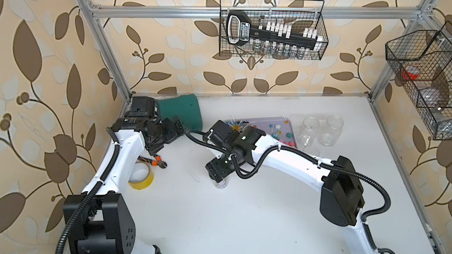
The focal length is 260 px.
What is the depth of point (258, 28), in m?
0.857
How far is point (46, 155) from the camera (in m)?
0.743
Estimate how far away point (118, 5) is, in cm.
93.4
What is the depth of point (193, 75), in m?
1.179
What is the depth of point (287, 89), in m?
1.232
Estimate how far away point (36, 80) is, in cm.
71.3
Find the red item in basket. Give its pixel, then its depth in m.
(412, 74), 0.825 m
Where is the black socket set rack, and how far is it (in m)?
(270, 39), 0.871 m
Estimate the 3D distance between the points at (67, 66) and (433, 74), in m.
1.199
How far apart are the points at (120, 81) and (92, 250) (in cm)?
89.3
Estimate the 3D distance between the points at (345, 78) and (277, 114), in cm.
36.2
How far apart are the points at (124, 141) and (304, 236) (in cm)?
63.9
